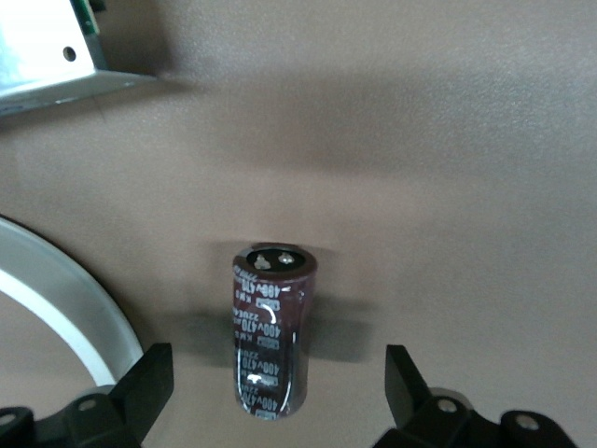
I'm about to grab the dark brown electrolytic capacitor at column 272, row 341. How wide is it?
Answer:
0.026 m
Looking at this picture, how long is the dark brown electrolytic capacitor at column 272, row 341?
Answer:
0.066 m
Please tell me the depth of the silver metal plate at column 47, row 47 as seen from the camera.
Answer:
0.083 m
